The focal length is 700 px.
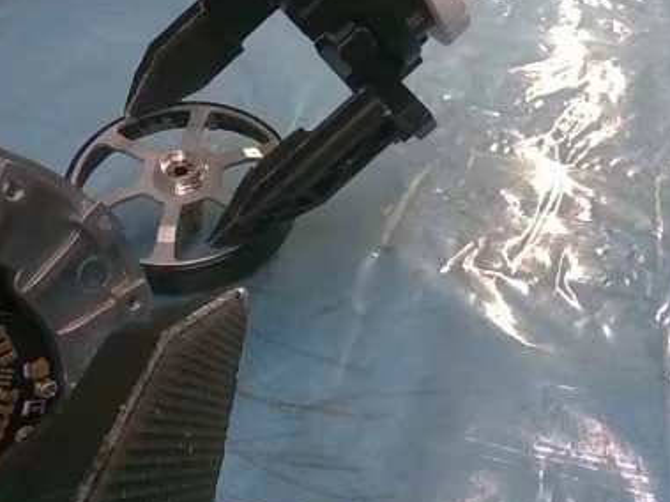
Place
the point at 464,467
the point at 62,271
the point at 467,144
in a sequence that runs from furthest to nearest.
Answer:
the point at 467,144 → the point at 464,467 → the point at 62,271

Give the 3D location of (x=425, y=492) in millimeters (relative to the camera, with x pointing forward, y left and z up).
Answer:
(188, -25, -66)

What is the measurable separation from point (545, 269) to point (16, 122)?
261 mm

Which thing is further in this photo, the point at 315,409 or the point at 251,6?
the point at 251,6

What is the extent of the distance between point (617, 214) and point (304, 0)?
15.6cm

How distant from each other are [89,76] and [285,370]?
246 mm

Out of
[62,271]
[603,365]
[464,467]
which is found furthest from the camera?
[603,365]

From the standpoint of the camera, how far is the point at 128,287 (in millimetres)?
137

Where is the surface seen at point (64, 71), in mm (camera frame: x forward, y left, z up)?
(399, 147, 99)

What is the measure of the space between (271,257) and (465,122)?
138 millimetres

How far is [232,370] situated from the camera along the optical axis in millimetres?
102

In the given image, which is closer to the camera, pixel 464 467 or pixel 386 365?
pixel 464 467

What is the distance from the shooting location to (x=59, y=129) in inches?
13.66

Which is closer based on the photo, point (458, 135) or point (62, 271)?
point (62, 271)

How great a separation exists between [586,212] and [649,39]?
0.214m

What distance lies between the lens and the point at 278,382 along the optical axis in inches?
8.71

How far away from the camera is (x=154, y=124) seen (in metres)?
0.275

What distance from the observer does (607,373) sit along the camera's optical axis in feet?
0.714

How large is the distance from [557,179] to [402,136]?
10.6cm

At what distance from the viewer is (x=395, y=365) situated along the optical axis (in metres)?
0.225

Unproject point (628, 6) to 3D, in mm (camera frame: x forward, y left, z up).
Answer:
(484, -212, 177)

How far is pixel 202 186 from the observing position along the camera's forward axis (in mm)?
267

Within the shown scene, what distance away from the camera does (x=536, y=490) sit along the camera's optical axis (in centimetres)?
18.7
